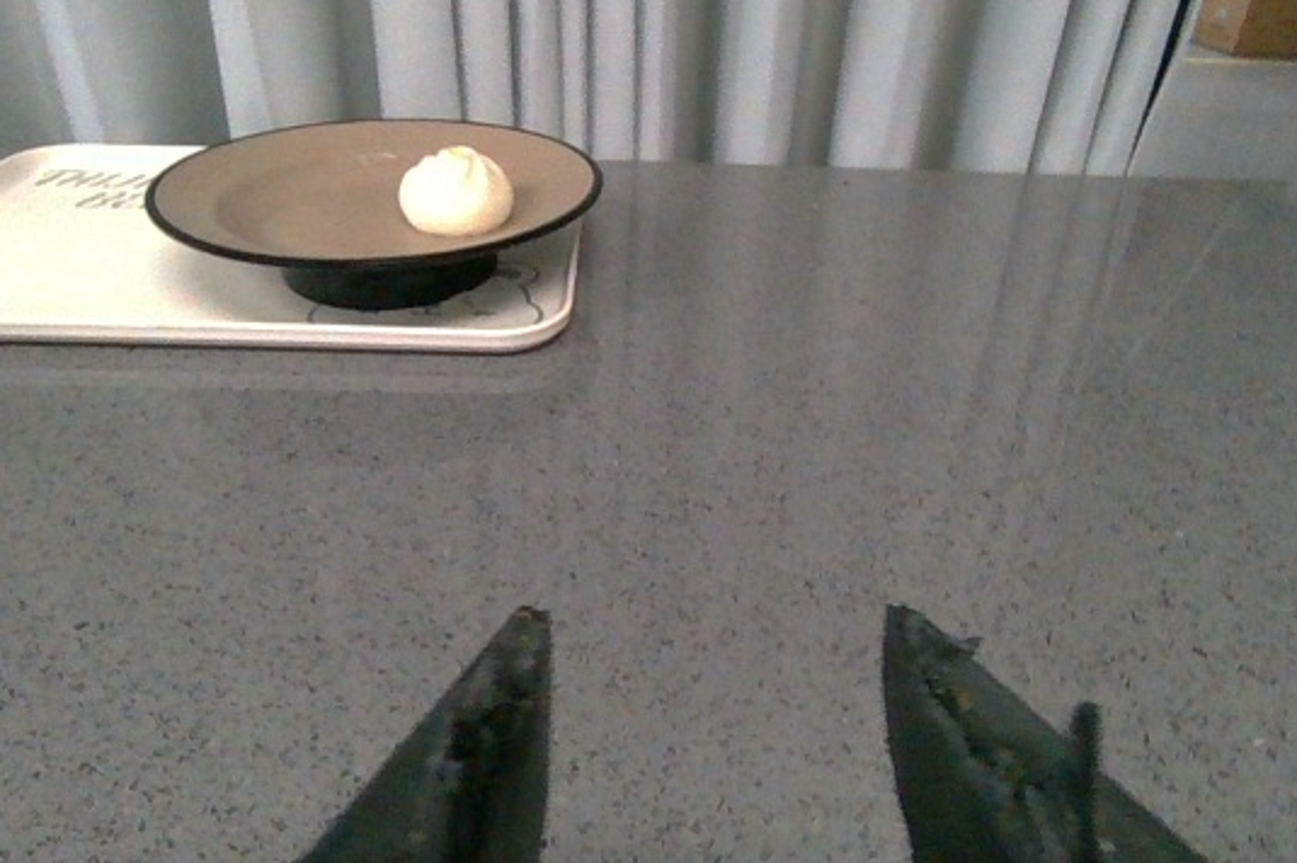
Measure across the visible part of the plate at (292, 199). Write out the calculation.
Actual size ~ 19.8 cm
Opposite edges: (149, 214), (580, 214)
Size in pixels = 580 - 149 = 431 px
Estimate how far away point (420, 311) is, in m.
0.474
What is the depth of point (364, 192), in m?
0.545
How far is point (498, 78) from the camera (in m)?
0.676
